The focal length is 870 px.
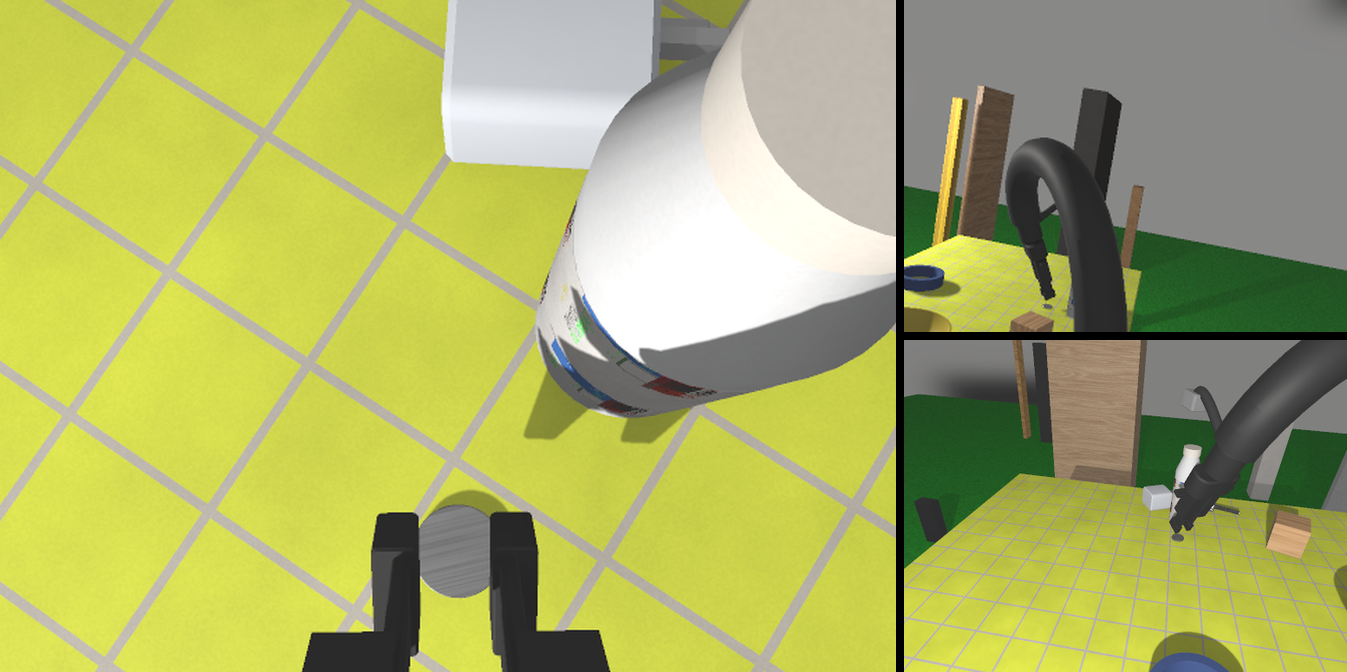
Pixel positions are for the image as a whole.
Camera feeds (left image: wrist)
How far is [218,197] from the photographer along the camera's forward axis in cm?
22.1

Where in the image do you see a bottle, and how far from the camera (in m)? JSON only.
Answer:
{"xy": [685, 256], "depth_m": 0.097}

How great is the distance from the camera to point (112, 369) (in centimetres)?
21.6

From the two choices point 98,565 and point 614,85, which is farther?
point 98,565

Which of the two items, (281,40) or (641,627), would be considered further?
(281,40)

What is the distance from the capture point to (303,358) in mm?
215

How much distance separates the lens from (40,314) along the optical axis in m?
0.218

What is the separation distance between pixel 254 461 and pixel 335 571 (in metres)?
0.033

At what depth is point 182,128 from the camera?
8.81 inches

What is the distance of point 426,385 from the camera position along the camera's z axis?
0.213 metres

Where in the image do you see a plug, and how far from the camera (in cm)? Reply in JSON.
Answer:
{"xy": [552, 74], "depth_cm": 18.4}

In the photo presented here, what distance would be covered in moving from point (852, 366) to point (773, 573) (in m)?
0.053

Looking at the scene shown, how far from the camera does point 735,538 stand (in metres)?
0.205

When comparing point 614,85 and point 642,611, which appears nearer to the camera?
point 614,85

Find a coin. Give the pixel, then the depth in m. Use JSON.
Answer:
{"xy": [455, 551], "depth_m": 0.205}

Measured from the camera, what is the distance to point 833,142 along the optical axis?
0.071 metres

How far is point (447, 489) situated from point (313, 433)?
0.035 meters

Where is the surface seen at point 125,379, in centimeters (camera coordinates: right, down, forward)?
(-8.0, 1.1, 21.5)

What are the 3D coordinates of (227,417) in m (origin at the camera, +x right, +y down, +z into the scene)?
(-0.054, 0.020, 0.213)
